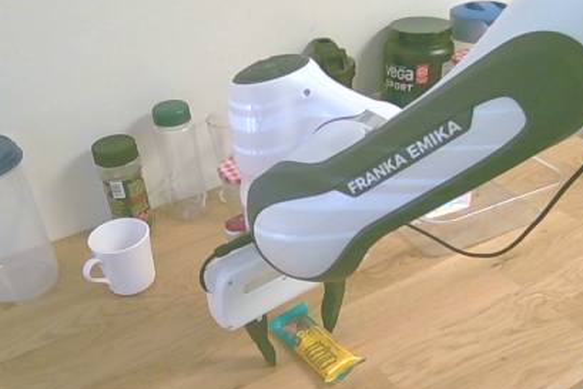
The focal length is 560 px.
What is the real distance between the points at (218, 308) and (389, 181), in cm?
27.6
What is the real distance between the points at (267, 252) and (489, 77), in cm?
19.7
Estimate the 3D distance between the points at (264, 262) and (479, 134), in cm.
29.5
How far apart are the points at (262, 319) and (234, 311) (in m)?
0.052
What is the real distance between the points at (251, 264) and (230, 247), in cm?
2.7
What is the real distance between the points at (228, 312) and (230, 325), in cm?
1.8
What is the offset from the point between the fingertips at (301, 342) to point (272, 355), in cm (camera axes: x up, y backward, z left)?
-0.9, 3.7, 3.4
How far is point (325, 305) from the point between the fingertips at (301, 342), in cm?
5.6
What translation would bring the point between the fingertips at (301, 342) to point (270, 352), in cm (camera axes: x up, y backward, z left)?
-0.4, 4.3, 3.8
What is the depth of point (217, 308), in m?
0.569
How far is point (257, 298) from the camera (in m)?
0.583
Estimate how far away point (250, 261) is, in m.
0.555
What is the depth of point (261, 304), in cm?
59.0
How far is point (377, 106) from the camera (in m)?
0.464
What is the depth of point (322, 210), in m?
0.376
